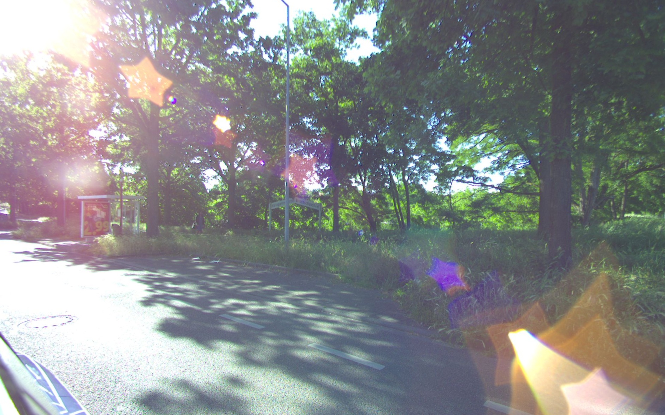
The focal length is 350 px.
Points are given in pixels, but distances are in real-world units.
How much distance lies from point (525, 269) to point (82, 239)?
2339 centimetres

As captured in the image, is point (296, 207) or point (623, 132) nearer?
point (623, 132)

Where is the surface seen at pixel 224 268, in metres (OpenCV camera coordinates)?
(-3.11, 1.70, 10.15)

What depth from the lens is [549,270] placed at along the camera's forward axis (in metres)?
5.39

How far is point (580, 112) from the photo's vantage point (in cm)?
485

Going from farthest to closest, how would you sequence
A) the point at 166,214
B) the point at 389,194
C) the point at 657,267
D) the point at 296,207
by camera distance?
the point at 166,214 > the point at 296,207 > the point at 389,194 > the point at 657,267

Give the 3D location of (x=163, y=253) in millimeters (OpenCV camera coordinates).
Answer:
(-6217, 1654, 12861)

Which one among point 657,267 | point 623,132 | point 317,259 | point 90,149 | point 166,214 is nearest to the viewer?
point 657,267

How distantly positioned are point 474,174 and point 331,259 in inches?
654

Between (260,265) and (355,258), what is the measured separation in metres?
3.20

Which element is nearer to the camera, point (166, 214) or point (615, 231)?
point (615, 231)

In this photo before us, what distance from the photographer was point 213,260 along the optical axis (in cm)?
1151

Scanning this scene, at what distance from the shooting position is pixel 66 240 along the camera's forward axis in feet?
67.4

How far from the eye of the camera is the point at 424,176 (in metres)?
21.3

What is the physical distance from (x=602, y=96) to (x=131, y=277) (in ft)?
33.2

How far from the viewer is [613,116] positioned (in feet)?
21.2

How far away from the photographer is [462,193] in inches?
2609

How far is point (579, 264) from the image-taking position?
204 inches

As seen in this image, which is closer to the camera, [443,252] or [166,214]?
[443,252]

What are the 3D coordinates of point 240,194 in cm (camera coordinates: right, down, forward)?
(-811, -113, 3093)

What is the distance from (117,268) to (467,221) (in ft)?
67.2

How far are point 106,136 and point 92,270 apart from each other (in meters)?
18.5

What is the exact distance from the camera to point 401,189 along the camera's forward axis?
25558mm
